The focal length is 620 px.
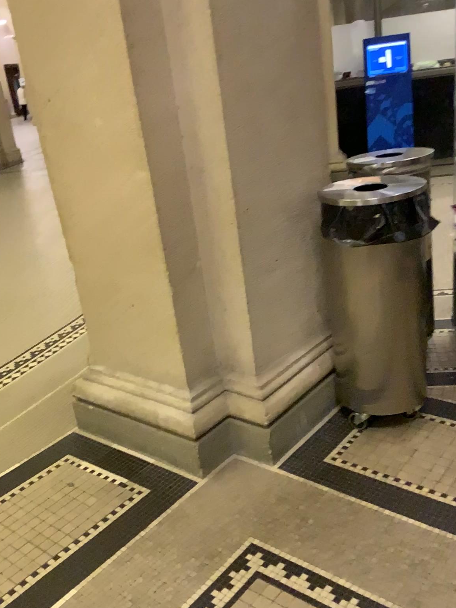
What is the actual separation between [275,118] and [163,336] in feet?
2.82

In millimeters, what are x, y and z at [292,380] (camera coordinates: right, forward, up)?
(250, 2391, -294)

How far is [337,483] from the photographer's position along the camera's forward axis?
2.14 metres

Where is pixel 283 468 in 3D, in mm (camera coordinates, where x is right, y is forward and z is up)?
(204, 2254, -599)

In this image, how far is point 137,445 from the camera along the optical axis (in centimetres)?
241

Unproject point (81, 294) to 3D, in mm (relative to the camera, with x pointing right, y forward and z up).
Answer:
(-575, 2454, 35)

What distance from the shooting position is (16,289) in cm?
479

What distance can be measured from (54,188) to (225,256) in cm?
70

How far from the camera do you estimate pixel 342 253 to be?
7.35 feet

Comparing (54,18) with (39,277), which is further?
(39,277)

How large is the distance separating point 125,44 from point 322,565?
1630mm

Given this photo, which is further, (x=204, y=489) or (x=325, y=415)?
(x=325, y=415)

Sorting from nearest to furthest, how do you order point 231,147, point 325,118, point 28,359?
1. point 231,147
2. point 325,118
3. point 28,359

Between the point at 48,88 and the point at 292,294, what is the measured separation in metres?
1.14

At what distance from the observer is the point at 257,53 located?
81.5 inches

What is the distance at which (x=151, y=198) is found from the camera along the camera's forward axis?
2033 millimetres

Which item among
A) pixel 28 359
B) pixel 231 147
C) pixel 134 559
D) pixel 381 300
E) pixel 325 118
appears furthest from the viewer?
pixel 28 359

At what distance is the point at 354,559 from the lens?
178 cm

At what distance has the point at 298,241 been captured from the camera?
2394mm

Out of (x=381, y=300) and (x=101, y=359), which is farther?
(x=101, y=359)

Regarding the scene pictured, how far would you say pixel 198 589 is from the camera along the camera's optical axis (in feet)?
5.77

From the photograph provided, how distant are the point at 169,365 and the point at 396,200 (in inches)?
38.1

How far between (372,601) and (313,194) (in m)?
1.44
